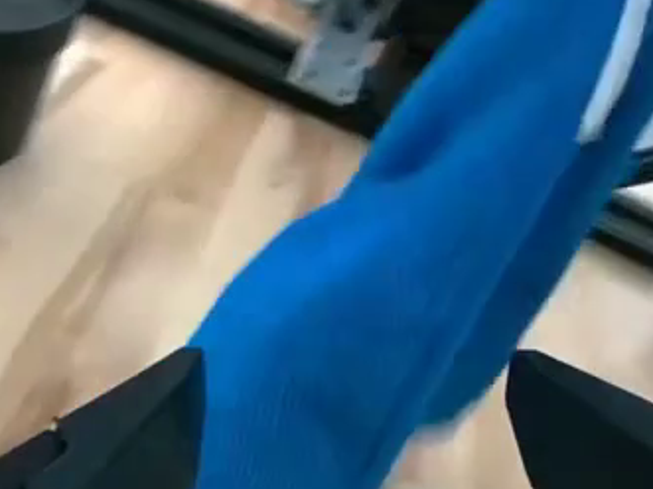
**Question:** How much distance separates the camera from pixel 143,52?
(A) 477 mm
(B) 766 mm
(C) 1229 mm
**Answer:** A

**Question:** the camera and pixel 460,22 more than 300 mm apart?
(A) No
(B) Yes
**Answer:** B

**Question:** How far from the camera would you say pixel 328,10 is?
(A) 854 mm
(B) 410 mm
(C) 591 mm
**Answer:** C

